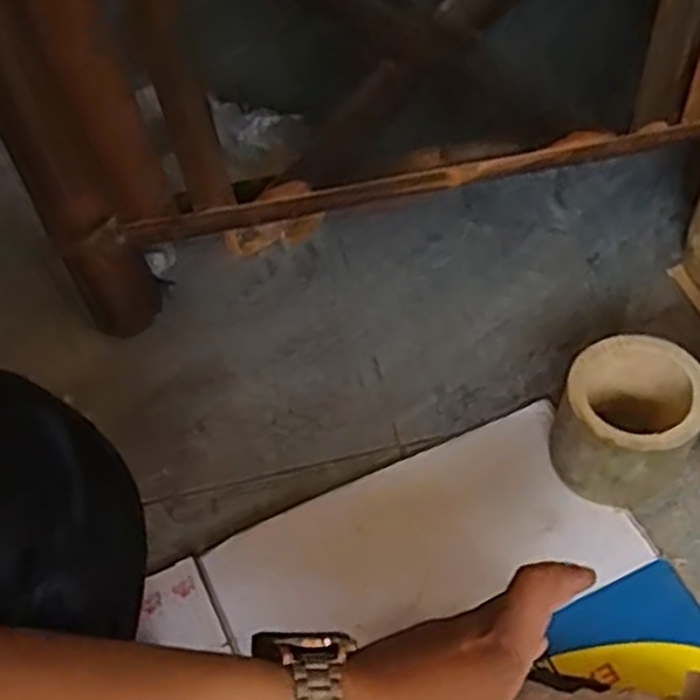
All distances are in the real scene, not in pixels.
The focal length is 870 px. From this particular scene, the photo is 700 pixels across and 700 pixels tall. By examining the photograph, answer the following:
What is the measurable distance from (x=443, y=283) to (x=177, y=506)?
0.284 m

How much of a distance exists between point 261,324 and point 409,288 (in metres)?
0.125

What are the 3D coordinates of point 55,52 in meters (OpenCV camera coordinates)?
(-0.166, -0.166, 0.530)

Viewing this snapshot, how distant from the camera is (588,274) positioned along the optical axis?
726 mm

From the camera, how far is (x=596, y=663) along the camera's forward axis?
0.519 m

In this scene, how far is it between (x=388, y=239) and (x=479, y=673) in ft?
1.476

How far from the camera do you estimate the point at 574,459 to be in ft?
1.869

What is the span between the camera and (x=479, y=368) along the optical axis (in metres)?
0.665

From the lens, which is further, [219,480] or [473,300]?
[473,300]

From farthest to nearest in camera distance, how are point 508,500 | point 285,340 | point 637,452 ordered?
point 285,340 > point 508,500 > point 637,452

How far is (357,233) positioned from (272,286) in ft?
0.288

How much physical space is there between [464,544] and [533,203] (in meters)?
0.328

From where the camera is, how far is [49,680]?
0.316 m

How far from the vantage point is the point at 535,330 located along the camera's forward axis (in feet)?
2.262

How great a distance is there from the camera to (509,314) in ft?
2.307

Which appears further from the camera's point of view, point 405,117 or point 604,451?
point 405,117

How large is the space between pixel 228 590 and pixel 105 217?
0.269m

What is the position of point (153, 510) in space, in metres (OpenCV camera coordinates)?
(-0.140, 0.116, 0.620)

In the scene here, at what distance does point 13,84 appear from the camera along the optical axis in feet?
1.777

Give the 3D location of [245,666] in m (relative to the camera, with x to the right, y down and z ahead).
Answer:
(-0.045, 0.136, 0.361)

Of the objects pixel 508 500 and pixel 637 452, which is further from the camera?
pixel 508 500

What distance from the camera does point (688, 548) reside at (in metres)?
0.569

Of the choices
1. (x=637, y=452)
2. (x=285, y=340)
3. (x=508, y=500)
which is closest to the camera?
(x=637, y=452)
